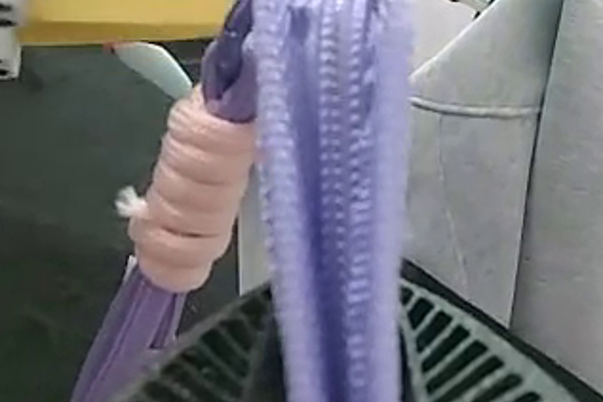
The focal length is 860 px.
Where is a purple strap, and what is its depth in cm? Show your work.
Pixel: (333, 35)
Edges: (271, 262), (398, 262)
Apparent size = 398 - 271 = 127 px
Real size ≈ 1.6 cm
Distance from the camera = focal length · real size / apparent size = 860 · 1.6 / 127 = 10.8 cm
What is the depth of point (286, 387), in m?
0.115
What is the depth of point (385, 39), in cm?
10.8
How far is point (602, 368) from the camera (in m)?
0.670
